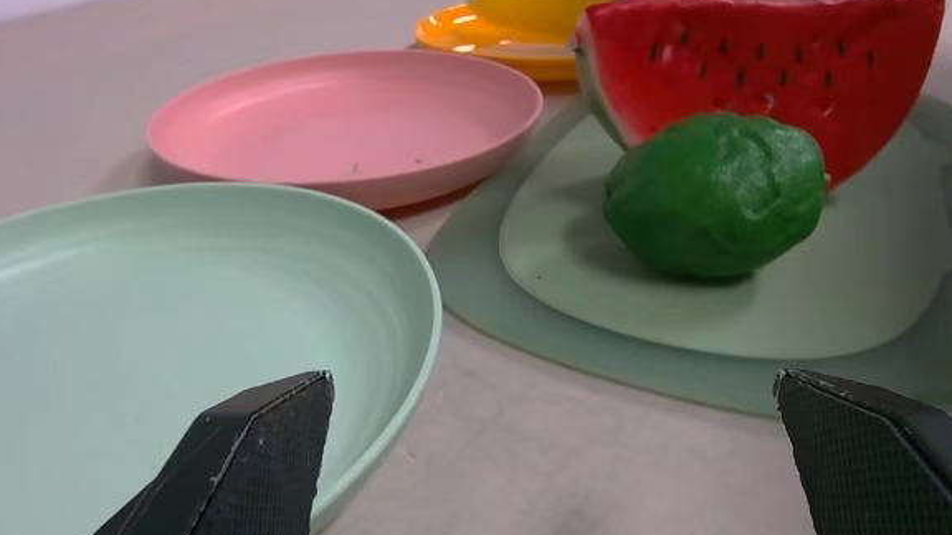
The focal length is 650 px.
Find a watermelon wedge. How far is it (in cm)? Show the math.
Pixel: (832, 65)
Edge pixels: (590, 99), (923, 82)
Apparent size = √((923 − 590)² + (99 − 82)²) = 333 px
Real size ≈ 12.5 cm
Depth = focal length × real size ÷ apparent size = 650 × 12.5 ÷ 333 = 24.4 cm
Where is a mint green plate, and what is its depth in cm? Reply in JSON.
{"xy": [126, 309], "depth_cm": 22.1}
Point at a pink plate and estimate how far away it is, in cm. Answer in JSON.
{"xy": [390, 127], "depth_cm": 34.8}
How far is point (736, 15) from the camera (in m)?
0.25
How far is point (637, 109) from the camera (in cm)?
27.3
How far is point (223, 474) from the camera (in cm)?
6.7
